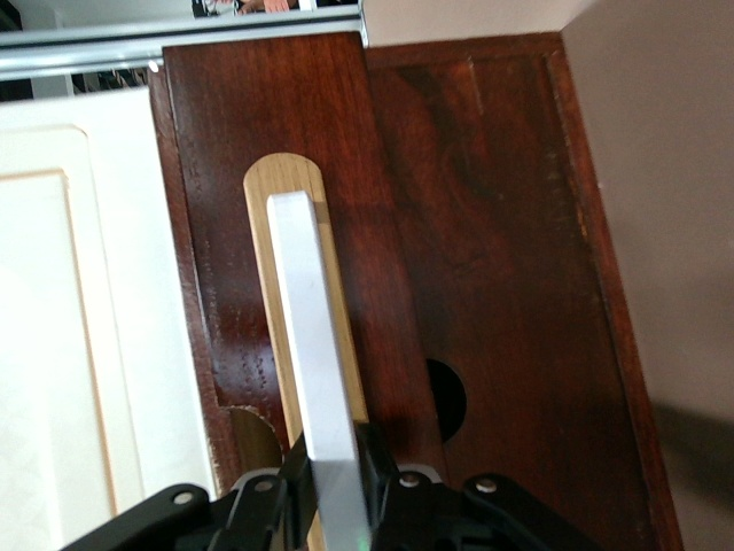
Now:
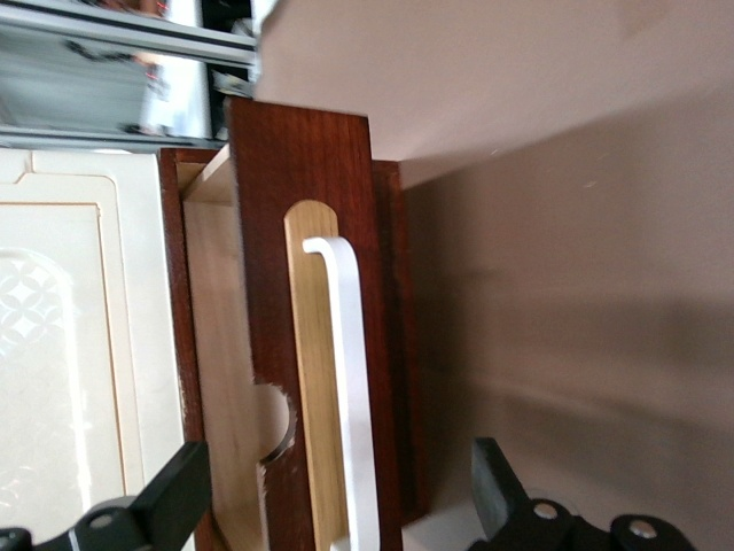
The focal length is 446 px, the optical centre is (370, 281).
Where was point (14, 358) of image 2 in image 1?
out of view
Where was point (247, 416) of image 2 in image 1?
hidden
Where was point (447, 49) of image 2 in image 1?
out of view
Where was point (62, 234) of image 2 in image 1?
[16, 222]
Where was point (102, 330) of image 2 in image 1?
[83, 366]
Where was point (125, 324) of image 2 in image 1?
[116, 355]
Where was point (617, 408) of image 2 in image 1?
out of view
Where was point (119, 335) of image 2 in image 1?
[109, 374]
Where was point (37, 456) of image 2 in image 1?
out of view
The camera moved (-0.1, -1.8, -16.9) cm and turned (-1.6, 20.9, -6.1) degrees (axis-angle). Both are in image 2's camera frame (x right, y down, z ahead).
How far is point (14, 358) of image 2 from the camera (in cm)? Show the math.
In image 1: out of view, so can't triangulate
Depth by eye: about 27.9 cm
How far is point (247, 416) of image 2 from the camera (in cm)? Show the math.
In image 1: hidden, so can't triangulate
Depth by eye: about 34.3 cm
